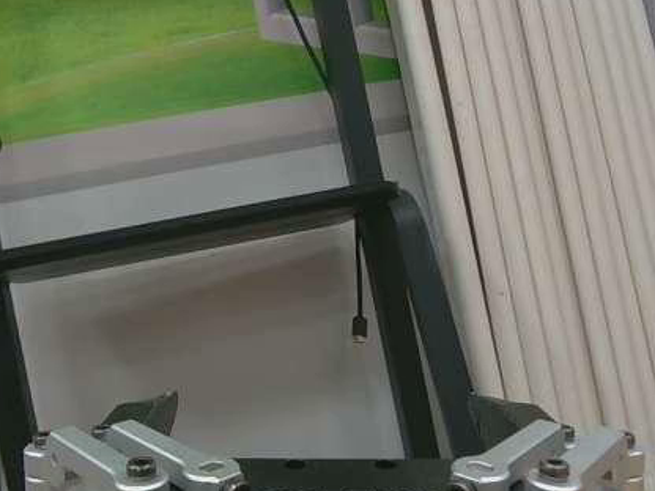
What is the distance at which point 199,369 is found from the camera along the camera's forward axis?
928mm

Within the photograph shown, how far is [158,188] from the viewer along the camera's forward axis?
3.063 feet

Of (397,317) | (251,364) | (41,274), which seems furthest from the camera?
(251,364)

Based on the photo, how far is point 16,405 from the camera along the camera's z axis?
2.426 feet

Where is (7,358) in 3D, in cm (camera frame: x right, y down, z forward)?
(-40.0, 14.1, 74.2)

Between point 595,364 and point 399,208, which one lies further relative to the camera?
point 595,364

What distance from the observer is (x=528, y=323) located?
34.24 inches

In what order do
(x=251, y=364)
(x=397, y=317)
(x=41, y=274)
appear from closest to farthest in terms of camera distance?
(x=41, y=274) → (x=397, y=317) → (x=251, y=364)

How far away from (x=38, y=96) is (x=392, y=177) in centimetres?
55.9

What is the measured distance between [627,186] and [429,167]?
0.287m

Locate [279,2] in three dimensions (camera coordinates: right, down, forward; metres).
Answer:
(-0.077, -0.387, 0.986)

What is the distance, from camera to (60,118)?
0.911 metres

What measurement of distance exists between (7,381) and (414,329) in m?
0.536

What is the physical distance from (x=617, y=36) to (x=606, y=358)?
1.531 ft

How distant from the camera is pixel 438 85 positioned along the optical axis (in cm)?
88.1

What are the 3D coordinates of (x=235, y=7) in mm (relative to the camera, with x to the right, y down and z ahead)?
(-145, -375, 972)

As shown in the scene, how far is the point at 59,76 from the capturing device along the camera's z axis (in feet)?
2.999

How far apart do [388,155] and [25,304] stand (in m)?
0.604

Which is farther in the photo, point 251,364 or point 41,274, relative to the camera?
point 251,364

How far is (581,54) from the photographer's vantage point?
2.993 feet

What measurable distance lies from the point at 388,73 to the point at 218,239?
1.414 ft

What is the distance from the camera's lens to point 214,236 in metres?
0.717

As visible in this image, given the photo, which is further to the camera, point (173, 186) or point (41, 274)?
point (173, 186)
